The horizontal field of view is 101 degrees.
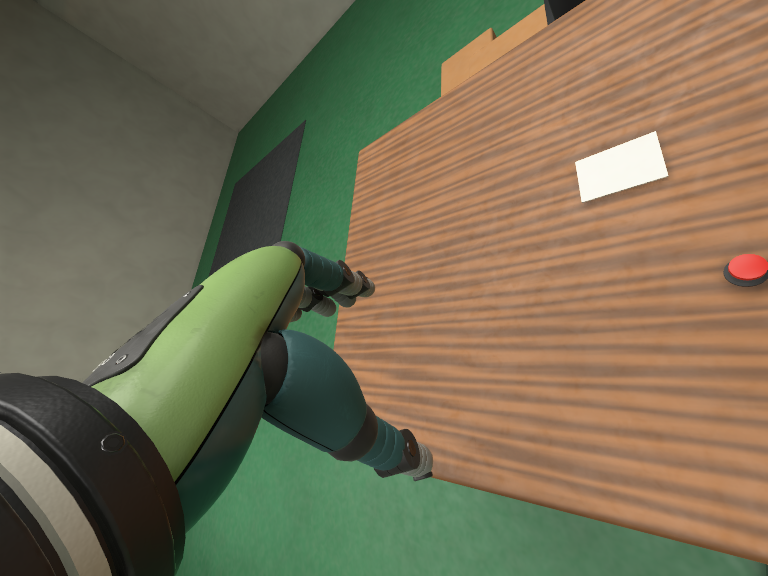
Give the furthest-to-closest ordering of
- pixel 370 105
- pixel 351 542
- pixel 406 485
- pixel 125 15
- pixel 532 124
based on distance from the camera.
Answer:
pixel 125 15, pixel 370 105, pixel 351 542, pixel 406 485, pixel 532 124

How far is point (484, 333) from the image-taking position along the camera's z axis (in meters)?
0.687

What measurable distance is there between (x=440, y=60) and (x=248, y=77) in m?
4.499

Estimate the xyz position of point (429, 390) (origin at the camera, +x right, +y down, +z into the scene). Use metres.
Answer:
(0.107, 0.240, 0.737)

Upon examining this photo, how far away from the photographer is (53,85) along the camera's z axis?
4635 millimetres

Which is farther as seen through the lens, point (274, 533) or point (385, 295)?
point (274, 533)

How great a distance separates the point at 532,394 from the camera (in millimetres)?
587

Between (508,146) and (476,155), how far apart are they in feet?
0.291

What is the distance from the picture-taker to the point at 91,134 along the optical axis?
4.865m

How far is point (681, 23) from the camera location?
607 mm

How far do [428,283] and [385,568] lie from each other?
159.9 centimetres

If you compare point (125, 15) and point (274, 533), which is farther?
point (125, 15)

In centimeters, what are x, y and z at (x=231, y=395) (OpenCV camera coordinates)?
(-3.7, 2.6, 7.5)

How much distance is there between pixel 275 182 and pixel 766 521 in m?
4.656

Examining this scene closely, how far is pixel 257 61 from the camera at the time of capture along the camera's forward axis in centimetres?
524.0

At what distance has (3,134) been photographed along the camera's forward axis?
417.5 cm

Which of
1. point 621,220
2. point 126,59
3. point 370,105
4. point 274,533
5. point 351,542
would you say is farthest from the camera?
point 126,59

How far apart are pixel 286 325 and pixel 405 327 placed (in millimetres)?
746

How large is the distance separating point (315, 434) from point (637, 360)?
1.924ft

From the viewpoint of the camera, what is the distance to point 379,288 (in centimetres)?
96.0

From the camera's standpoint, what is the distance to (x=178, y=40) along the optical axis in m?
5.017

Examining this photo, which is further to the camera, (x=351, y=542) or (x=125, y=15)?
(x=125, y=15)

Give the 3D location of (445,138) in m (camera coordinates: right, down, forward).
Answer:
(0.189, -0.459, 0.964)
